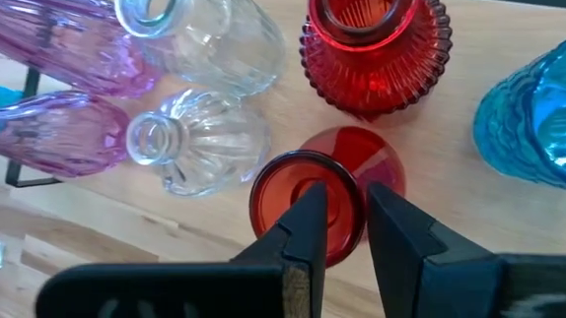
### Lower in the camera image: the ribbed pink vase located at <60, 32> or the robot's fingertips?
The robot's fingertips are lower in the camera image.

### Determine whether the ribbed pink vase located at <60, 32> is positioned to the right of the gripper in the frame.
no

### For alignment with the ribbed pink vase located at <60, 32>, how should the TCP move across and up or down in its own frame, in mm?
In the gripper frame, pointing the fingers straight at the ribbed pink vase located at <60, 32> calls for a shift of 162 mm left and 50 mm up.

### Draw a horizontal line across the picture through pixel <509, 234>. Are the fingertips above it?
Yes.

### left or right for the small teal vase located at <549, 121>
Right, as far as I can tell.

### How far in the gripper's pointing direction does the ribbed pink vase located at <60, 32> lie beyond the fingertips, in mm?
Roughly 102 mm ahead of the tips.

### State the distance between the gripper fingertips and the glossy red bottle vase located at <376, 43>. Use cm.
The glossy red bottle vase located at <376, 43> is 5.0 cm away.

